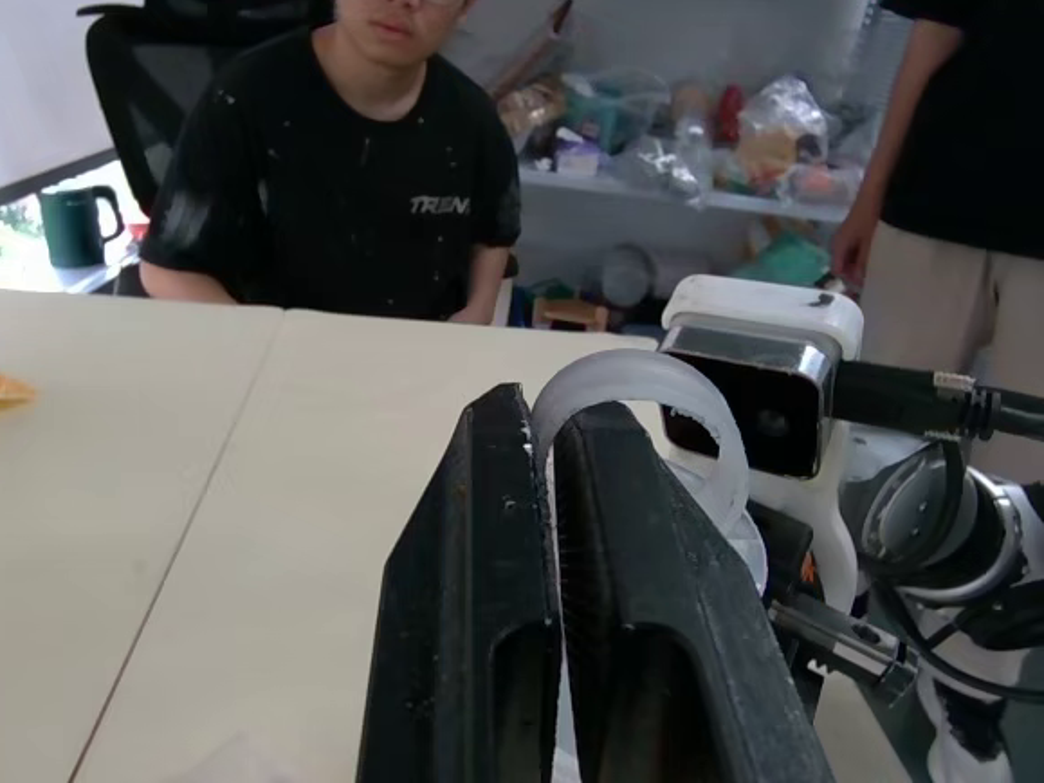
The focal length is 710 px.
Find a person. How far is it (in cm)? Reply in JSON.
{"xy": [361, 154], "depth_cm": 90.6}
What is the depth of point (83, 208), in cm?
139.5
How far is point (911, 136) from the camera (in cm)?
98.8
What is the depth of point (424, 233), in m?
0.99
